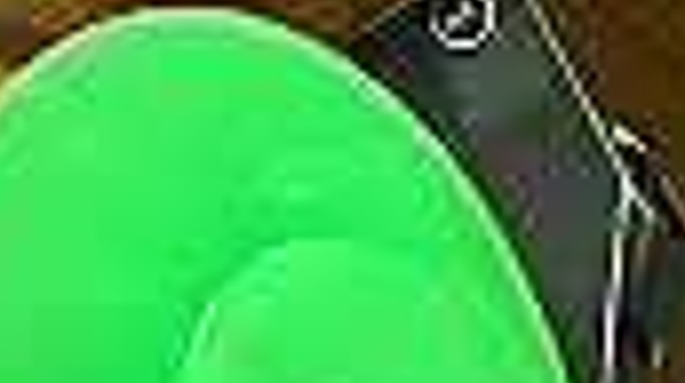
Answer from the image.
* **range to the bright green bowl at (219, 355):** 193 millimeters.
* **closer to viewer the spot at pixel (250, 67) vs the spot at pixel (250, 347):** The spot at pixel (250, 67).
* **the spot at pixel (195, 371) camera range:** 196 millimeters.
* **deeper object, the spot at pixel (203, 307) vs the spot at pixel (338, 3):** The spot at pixel (338, 3).
